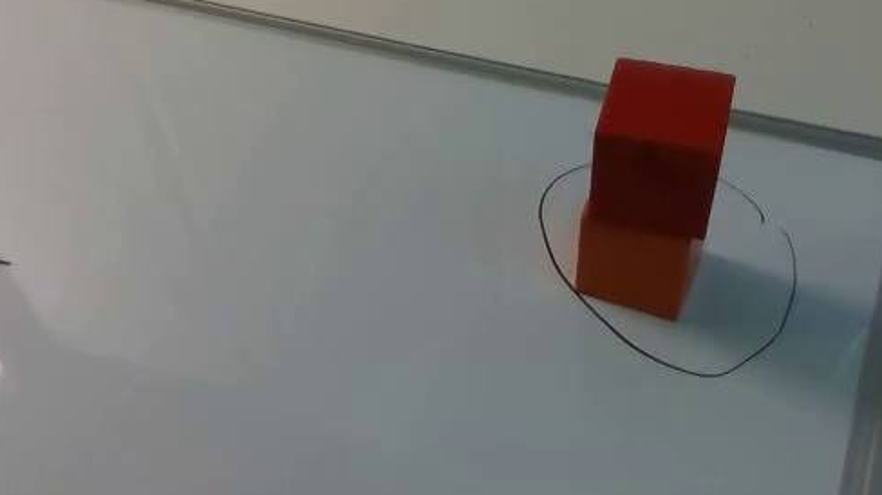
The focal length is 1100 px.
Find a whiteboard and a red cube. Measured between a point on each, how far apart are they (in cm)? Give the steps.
Whiteboard: pixel (282, 345), depth ≈ 49.2 cm
Red cube: pixel (660, 134), depth ≈ 42.5 cm
Gap in the image plane ≈ 18.0 cm
Depth gap = 49.2 - 42.5 = 6.7 cm
Total distance = √(gap in the image plane² + depth gap²) = √(18.0² + 6.7²) = 19.2 cm
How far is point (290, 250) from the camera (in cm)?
53.1
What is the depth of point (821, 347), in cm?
49.2
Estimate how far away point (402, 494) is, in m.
0.442
